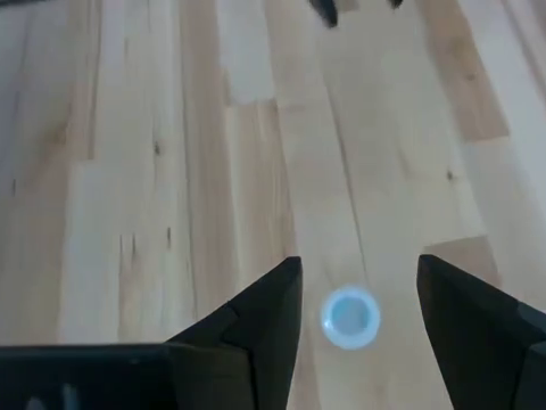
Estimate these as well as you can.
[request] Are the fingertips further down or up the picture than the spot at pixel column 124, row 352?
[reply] up
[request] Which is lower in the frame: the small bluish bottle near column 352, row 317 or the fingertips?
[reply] the small bluish bottle near column 352, row 317
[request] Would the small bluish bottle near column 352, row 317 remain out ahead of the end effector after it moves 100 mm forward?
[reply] no
